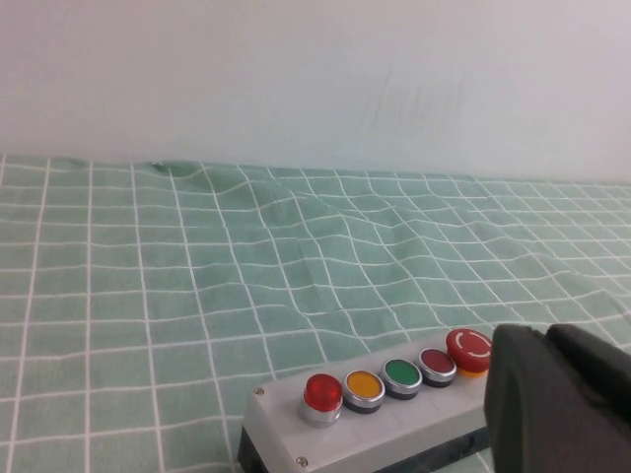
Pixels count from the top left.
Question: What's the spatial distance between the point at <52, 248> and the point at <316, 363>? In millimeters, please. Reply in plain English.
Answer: Somewhere around 285mm.

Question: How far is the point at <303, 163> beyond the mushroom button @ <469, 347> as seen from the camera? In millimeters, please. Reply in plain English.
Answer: The gap is 393mm.

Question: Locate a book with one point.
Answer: I can't tell, because I don't see any book.

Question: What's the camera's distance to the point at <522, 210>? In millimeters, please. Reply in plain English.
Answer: 843mm from the camera.

